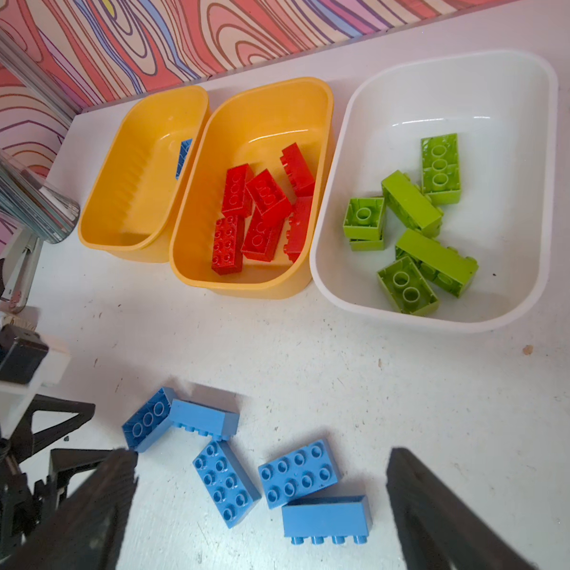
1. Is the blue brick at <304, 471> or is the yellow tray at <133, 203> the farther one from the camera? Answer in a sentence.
From the camera's viewpoint, the farther of the blue brick at <304, 471> and the yellow tray at <133, 203> is the yellow tray.
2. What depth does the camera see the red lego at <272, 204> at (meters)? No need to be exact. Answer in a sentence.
Relative to the camera, the red lego at <272, 204> sits at a depth of 0.34 m.
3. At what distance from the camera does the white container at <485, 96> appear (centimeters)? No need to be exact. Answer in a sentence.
The white container at <485, 96> lies at roughly 31 cm from the camera.
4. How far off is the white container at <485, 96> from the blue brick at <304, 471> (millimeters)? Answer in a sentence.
The straight-line distance between the blue brick at <304, 471> and the white container at <485, 96> is 368 mm.
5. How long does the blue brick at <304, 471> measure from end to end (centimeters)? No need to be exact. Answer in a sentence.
Based on the photo, the length of the blue brick at <304, 471> is estimated at 6 cm.
